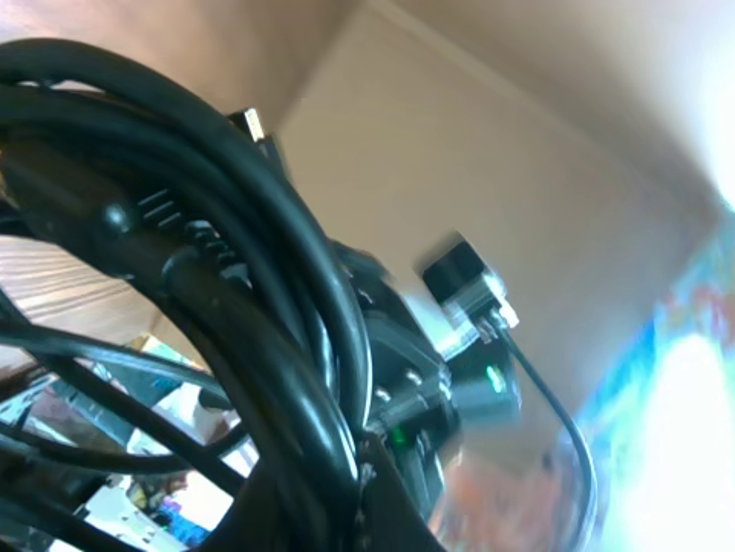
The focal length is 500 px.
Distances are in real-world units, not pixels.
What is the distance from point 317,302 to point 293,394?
0.055ft

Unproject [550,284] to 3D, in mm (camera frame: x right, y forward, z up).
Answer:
(344, 970, -16)

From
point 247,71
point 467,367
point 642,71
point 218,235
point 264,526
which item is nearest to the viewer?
point 264,526

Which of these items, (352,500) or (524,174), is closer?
(352,500)

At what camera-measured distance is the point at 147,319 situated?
88.8cm

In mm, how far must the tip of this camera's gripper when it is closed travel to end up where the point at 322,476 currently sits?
24

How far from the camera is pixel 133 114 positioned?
76mm

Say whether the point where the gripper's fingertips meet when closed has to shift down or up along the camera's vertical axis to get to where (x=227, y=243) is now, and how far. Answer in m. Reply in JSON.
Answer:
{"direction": "up", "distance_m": 0.039}

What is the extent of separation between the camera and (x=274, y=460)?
7.4cm

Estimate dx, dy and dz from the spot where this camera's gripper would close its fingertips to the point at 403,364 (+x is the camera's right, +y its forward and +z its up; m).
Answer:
(0.029, 0.201, -0.018)

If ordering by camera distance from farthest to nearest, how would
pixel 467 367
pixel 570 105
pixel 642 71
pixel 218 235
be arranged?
pixel 570 105, pixel 642 71, pixel 467 367, pixel 218 235

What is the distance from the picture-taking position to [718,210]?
0.937 m

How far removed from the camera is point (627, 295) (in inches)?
38.56

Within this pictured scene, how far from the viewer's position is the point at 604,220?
0.954 metres

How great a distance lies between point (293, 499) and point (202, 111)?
6.1 cm

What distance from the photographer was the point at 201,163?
7.8cm

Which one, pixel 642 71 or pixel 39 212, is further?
pixel 642 71

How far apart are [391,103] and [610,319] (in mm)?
584

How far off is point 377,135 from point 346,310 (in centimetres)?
88.3

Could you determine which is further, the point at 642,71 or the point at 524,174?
the point at 524,174

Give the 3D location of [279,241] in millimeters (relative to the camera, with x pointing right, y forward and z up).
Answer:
(-14, 80, 6)

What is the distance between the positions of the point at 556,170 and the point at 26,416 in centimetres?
90.9

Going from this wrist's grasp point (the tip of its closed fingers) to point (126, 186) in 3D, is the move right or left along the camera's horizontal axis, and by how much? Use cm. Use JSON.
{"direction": "left", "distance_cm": 3.1}

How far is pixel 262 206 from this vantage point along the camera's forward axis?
0.079 m

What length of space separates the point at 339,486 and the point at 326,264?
0.034 metres

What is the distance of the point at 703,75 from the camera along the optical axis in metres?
0.628

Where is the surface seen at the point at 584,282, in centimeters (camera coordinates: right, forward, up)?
(40.7, 97.2, -1.3)
